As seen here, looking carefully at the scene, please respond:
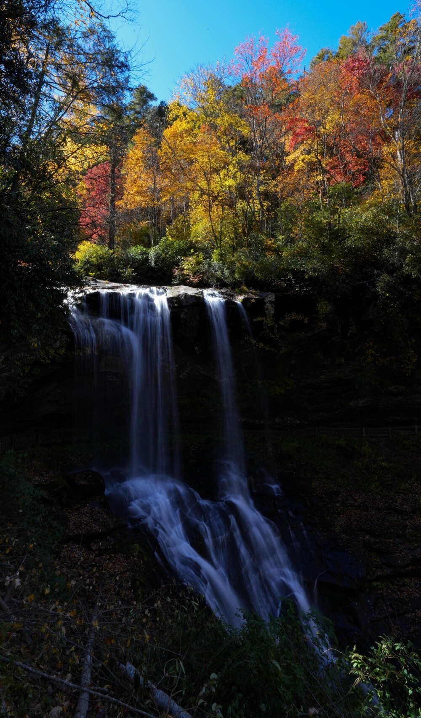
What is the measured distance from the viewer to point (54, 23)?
5.77m

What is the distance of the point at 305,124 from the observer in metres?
16.9

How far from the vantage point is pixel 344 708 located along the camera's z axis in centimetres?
329

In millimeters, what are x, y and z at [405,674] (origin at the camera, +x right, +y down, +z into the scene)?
(1957, 3169, 3316)

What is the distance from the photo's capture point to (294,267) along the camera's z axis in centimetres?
1229

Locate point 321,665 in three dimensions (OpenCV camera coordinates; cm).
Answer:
(169, 467, 503)

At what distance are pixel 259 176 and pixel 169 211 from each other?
36.8 feet

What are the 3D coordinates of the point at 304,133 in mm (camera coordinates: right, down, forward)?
(4865, -11668, 17062)

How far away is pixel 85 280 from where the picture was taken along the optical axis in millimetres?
8531

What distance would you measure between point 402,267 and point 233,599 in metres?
11.6

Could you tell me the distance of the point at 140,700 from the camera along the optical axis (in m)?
2.96

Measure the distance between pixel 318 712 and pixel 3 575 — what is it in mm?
4016

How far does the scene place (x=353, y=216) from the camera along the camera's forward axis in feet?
45.2

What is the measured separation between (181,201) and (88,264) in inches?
355

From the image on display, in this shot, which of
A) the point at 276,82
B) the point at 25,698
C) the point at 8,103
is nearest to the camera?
the point at 25,698

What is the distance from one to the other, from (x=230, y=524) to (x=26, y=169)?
10103 mm

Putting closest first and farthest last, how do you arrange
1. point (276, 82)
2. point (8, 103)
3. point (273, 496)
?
point (8, 103)
point (273, 496)
point (276, 82)

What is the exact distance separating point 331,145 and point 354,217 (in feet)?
24.0

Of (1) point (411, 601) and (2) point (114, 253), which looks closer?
(1) point (411, 601)

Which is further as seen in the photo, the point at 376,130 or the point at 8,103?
the point at 376,130

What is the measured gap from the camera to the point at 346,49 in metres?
29.1

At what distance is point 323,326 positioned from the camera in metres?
12.4
